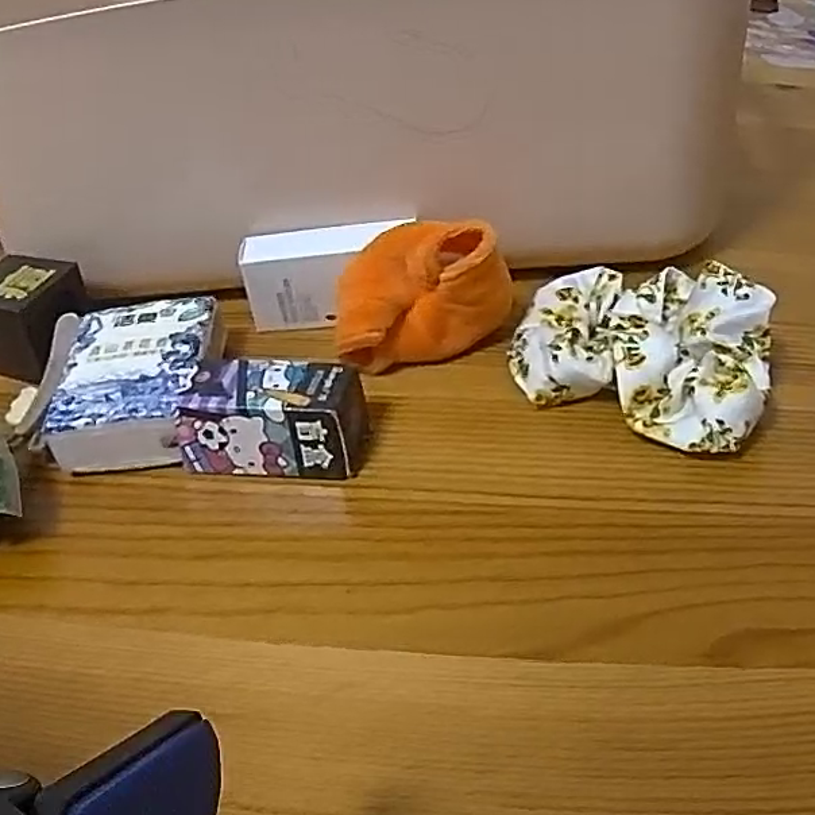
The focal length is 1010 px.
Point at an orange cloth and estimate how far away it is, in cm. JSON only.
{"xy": [423, 293], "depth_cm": 29.3}
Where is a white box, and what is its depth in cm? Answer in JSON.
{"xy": [288, 269], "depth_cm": 30.7}
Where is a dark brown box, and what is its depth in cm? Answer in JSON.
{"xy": [10, 312], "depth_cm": 28.9}
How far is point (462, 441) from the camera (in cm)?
28.0
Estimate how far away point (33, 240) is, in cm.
31.4
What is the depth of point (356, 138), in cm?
29.1
